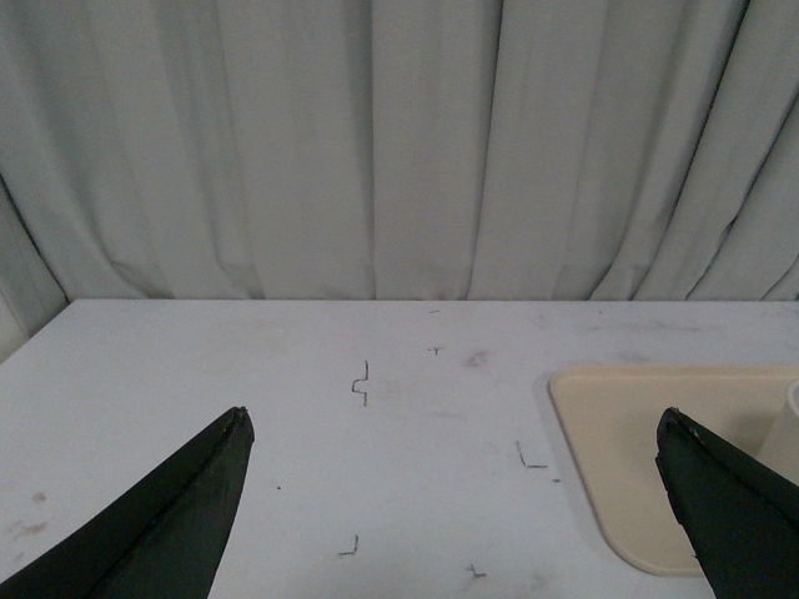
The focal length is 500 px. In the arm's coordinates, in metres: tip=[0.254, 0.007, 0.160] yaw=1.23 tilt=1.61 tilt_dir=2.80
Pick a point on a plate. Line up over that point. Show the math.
Plate: at (624, 424)
Where the gripper would land: below the picture
Gap right in the picture ≈ 0.203 m
Gap up in the picture ≈ 0.271 m
Picture right, in the arm's axes = (cos(yaw), sin(yaw)) = (cos(1.23), sin(1.23)) = (0.334, 0.942)
Picture up, in the arm's axes = (-sin(yaw), cos(yaw)) = (-0.942, 0.334)
Move = gap right × picture right + gap up × picture up = 0.203 × (0.334, 0.942) + 0.271 × (-0.942, 0.334) = (-0.187, 0.282) m
New position = tip + move = (0.254, 0.007) + (-0.187, 0.282) = (0.067, 0.289) m
Length of the move = √((-0.187)² + 0.282²) = 0.338 m
Lined up to begin with (within 0.02 m)? 0.338 ≥ 0.02, so no
